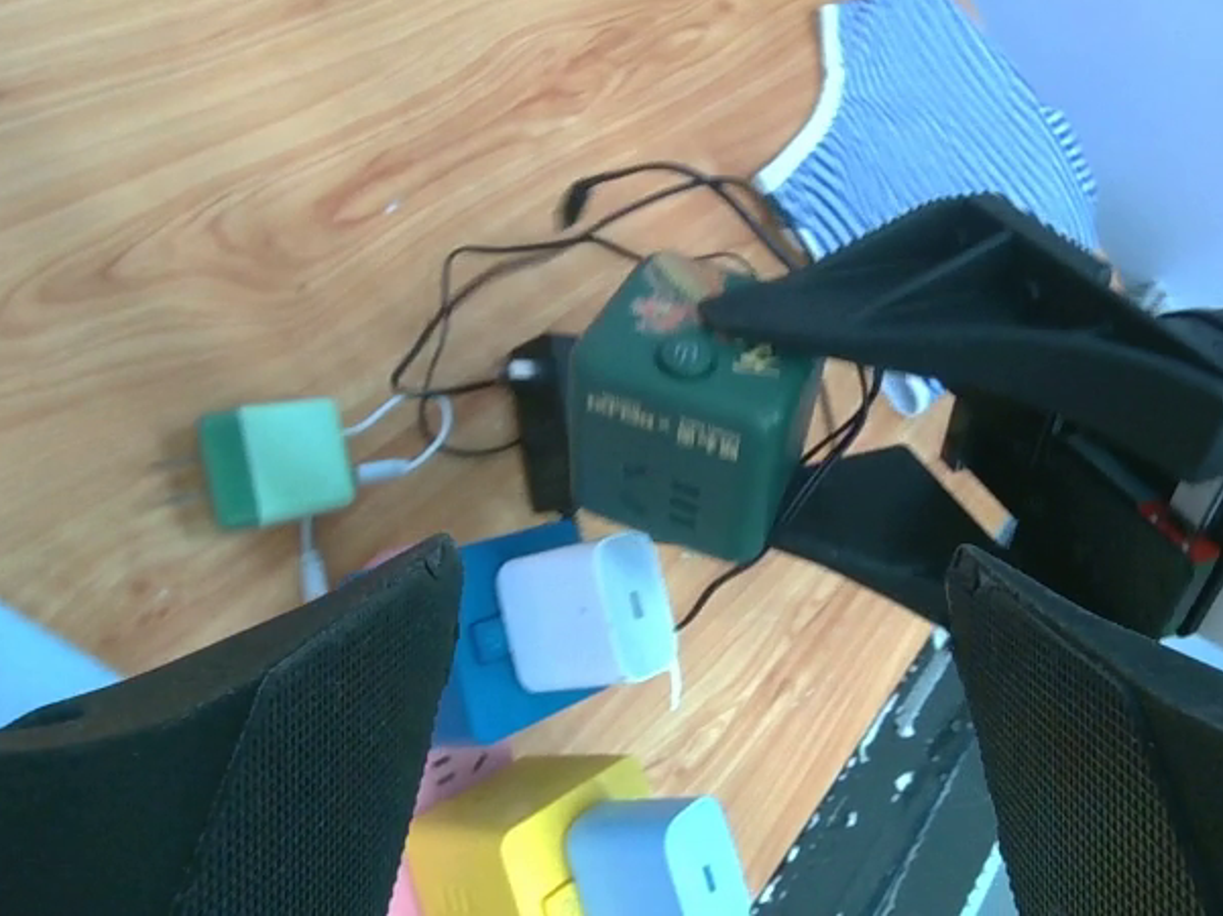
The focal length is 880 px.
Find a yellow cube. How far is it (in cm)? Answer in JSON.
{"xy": [485, 849], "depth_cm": 25.9}
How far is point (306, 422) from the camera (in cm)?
30.8
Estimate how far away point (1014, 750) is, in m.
0.11
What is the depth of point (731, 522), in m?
0.22
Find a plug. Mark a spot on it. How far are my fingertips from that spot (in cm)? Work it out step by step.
Where the fingertips would meet: pixel (697, 546), depth: about 14.9 cm
Plug: pixel (275, 452), depth: about 30.1 cm
Ahead = object depth - fingertip depth = 30.1 - 14.9 = 15.2 cm
Right of the fingertips: about -14.6 cm
Down from the fingertips: about -1.3 cm
Distance = sqrt(ahead^2 + right^2 + down^2) = sqrt(15.2^2 + (-14.6)^2 + (-1.3)^2) = 21.1 cm
